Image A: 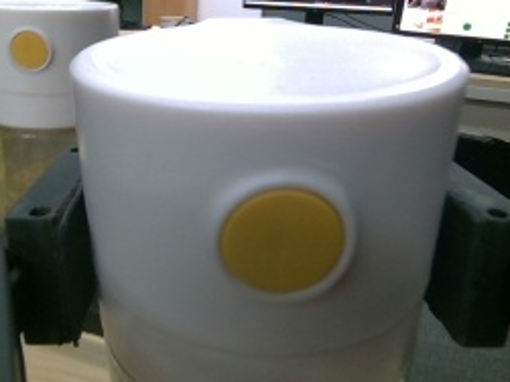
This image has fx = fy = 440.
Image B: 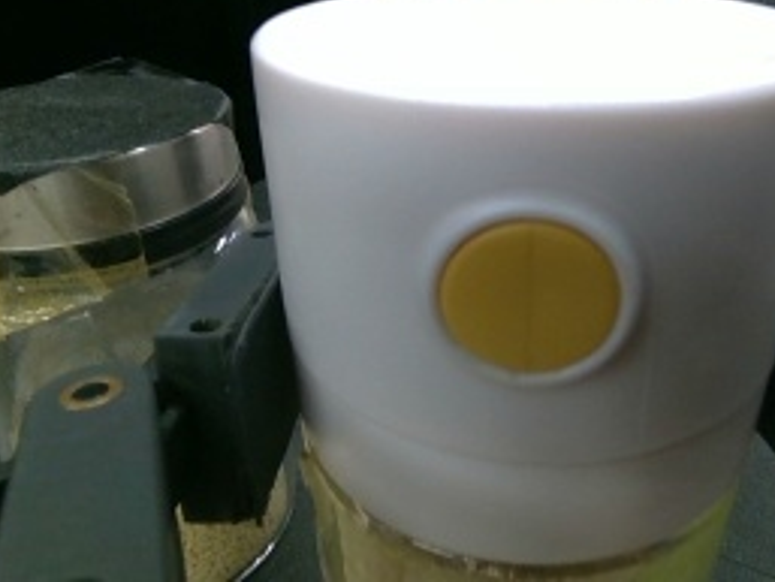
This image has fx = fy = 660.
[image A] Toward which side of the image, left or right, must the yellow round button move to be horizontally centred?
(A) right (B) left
A
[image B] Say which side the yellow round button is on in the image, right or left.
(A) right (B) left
A
